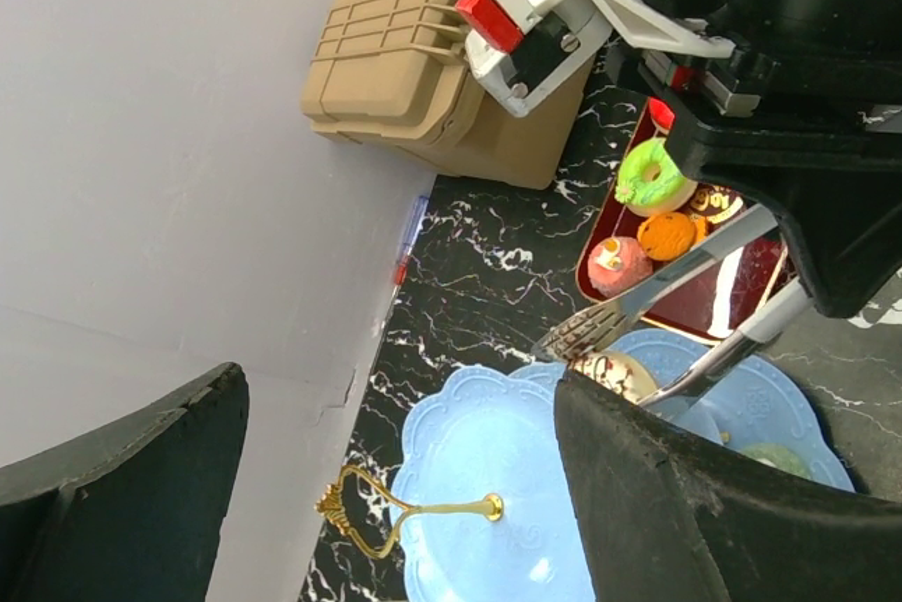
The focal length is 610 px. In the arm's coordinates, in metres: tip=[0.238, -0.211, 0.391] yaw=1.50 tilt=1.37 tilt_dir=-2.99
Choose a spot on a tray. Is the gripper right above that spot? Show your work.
Tray: at (704, 310)
Spot straight below the gripper: (830, 482)
Offset right in the image ≈ -0.057 m
Offset up in the image ≈ 0.135 m
Image right, in the arm's axes = (cos(yaw), sin(yaw)) = (cos(1.50), sin(1.50)) = (0.071, 0.997)
Image up, in the arm's axes = (-sin(yaw), cos(yaw)) = (-0.997, 0.071)
Move = offset right × image right + offset up × image up = -0.057 × (0.071, 0.997) + 0.135 × (-0.997, 0.071) = (-0.139, -0.047) m
New position = tip + move = (0.238, -0.211) + (-0.139, -0.047) = (0.099, -0.258) m
Distance to move = √((-0.139)² + (-0.047)²) = 0.147 m
Lined up (within 0.02 m)? 0.147 ≥ 0.02, so no
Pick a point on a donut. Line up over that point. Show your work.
Donut: at (655, 189)
Spot straight below the gripper: (830, 482)
Offset right in the image ≈ -0.065 m
Offset up in the image ≈ 0.238 m
Image right, in the arm's axes = (cos(yaw), sin(yaw)) = (cos(1.50), sin(1.50)) = (0.071, 0.997)
Image up, in the arm's axes = (-sin(yaw), cos(yaw)) = (-0.997, 0.071)
Move = offset right × image right + offset up × image up = -0.065 × (0.071, 0.997) + 0.238 × (-0.997, 0.071) = (-0.242, -0.048) m
New position = tip + move = (0.238, -0.211) + (-0.242, -0.048) = (-0.004, -0.259) m
Distance to move = √((-0.242)² + (-0.048)²) = 0.247 m
Lined up to begin with (within 0.02 m)? 0.247 ≥ 0.02, so no
